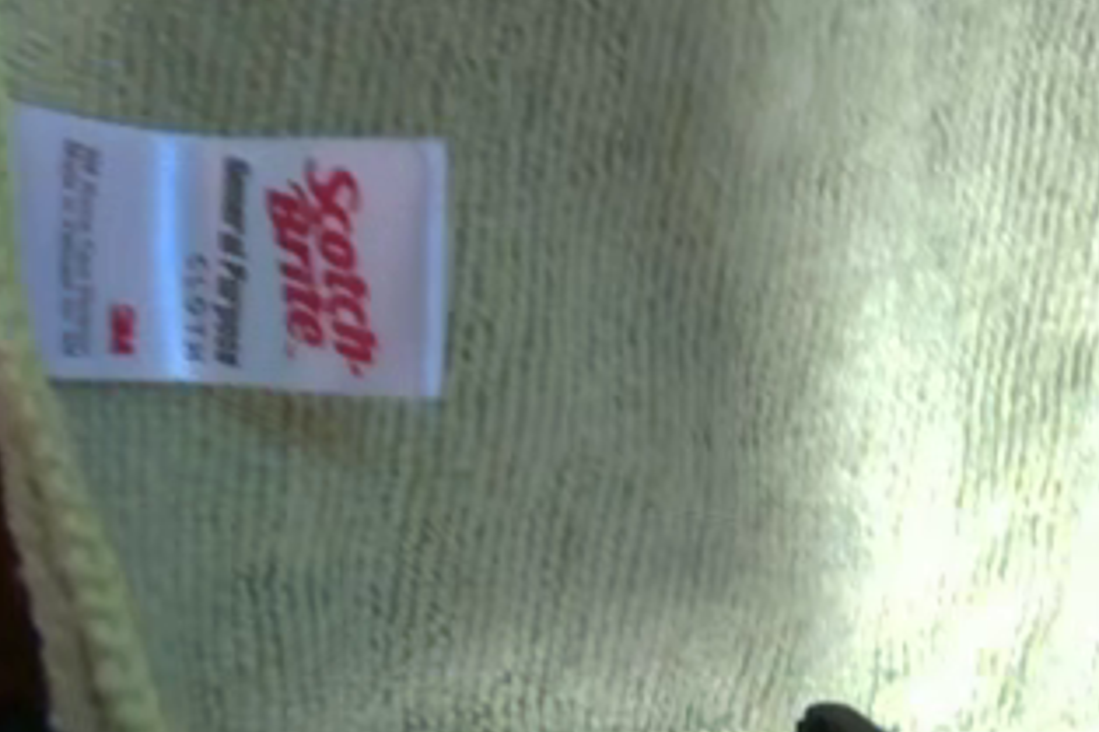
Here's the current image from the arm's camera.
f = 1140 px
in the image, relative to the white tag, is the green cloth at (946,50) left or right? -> right
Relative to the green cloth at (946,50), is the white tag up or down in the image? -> down
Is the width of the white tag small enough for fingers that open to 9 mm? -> no
